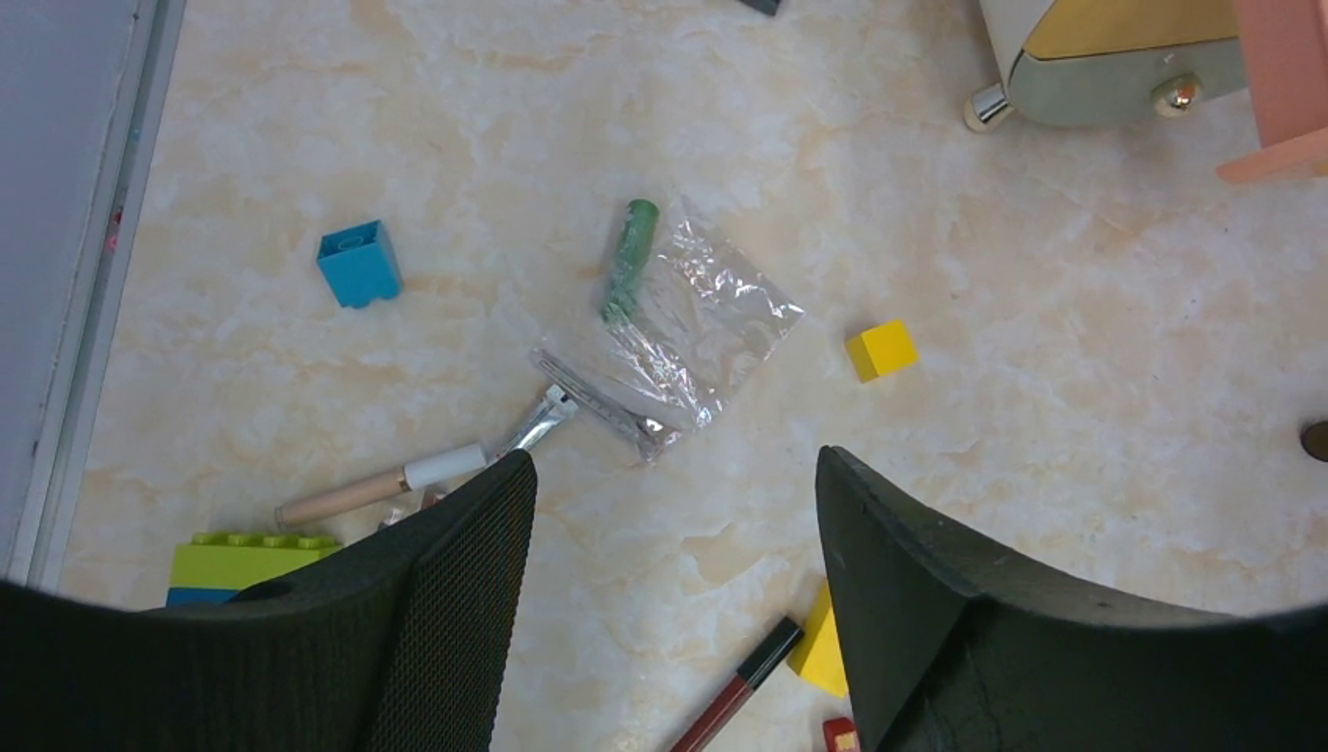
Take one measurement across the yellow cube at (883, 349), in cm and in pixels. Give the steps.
True span ≈ 3.2 cm
Edge pixels: (854, 362), (910, 338)
Span in pixels = √((910 - 854)² + (362 - 338)²) = 61 px
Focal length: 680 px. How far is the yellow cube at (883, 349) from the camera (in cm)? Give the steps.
Depth = focal length · true span / span in pixels = 680 · 3.2 / 61 = 35.7 cm
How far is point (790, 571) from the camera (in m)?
0.359
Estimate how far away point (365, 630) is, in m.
0.067
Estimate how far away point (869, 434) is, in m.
0.375
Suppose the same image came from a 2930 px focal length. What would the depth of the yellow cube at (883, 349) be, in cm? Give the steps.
Depth = focal length · true span / span in pixels = 2930 · 3.2 / 61 = 153.7 cm
